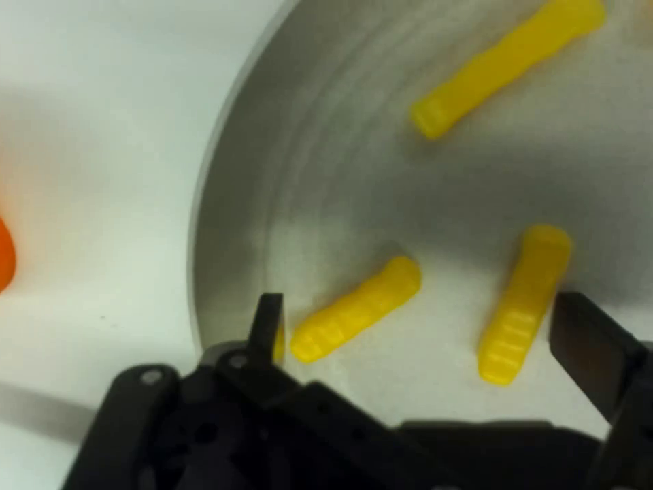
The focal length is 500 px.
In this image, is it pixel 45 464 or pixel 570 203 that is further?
pixel 45 464

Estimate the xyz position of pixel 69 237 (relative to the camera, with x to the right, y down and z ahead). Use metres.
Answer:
(-0.102, -0.003, 0.197)

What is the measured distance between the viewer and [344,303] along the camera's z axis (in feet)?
0.557

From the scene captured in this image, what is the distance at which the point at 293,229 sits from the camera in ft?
0.553

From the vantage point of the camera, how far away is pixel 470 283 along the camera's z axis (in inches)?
6.46

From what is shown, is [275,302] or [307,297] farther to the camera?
[307,297]

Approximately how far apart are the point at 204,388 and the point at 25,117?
0.135m

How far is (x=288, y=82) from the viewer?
5.98 inches

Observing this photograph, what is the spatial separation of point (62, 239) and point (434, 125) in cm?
15.1

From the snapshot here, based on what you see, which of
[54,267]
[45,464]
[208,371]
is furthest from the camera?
[45,464]

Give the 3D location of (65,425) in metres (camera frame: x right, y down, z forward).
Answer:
(-0.124, 0.086, 0.235)

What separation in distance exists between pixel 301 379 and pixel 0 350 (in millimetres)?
146

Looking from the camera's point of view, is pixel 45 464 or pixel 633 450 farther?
pixel 45 464

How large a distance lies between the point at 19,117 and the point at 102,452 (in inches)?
5.83

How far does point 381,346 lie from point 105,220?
11.5cm

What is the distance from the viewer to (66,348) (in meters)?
0.218

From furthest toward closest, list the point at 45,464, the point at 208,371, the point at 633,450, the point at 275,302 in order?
1. the point at 45,464
2. the point at 275,302
3. the point at 208,371
4. the point at 633,450

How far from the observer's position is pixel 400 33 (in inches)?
5.53

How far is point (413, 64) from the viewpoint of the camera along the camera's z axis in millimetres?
145

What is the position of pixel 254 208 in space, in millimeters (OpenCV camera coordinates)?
(-24, -12, 166)

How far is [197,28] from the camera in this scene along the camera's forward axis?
158mm

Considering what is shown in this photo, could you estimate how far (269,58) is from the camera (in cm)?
15.3

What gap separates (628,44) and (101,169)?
0.173 m
